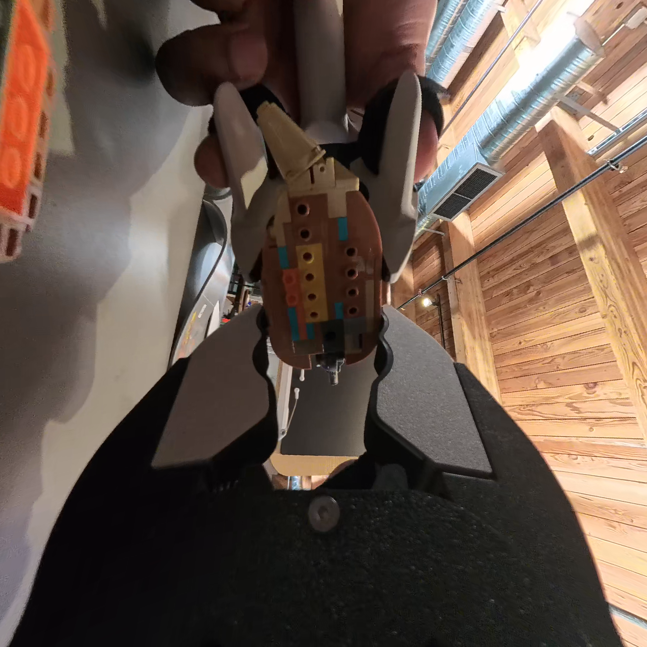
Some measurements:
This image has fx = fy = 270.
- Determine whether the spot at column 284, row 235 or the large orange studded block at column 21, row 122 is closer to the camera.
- the large orange studded block at column 21, row 122
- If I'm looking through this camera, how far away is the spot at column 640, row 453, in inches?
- 69.3 inches
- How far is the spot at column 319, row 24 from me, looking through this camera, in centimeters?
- 12.0 centimeters
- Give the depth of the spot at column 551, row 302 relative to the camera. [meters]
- 2.451 meters
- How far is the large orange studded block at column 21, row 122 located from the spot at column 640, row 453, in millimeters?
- 2849 millimeters
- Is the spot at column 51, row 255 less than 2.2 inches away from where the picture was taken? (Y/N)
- N
